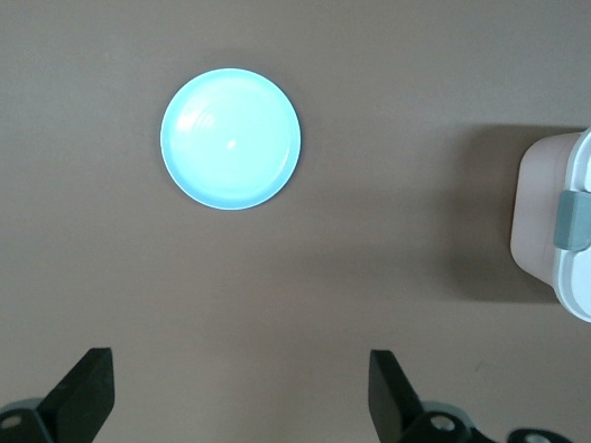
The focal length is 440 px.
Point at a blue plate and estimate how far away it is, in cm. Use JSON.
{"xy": [231, 138], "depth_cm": 59.1}
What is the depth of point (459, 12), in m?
0.58
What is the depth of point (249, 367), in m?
0.65
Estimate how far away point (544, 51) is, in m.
0.59
